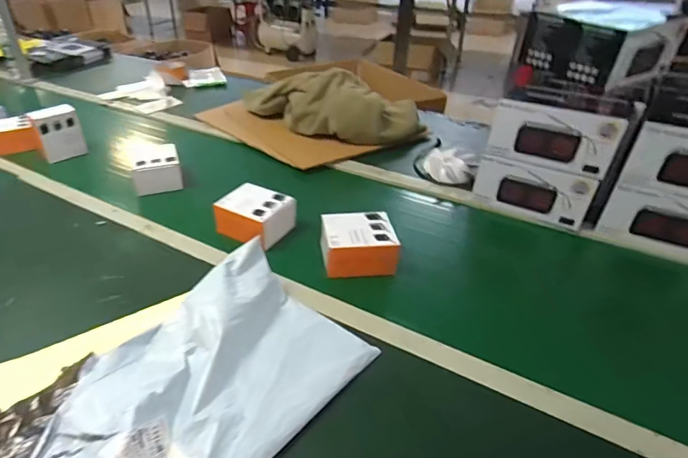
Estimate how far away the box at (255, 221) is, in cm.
83.8
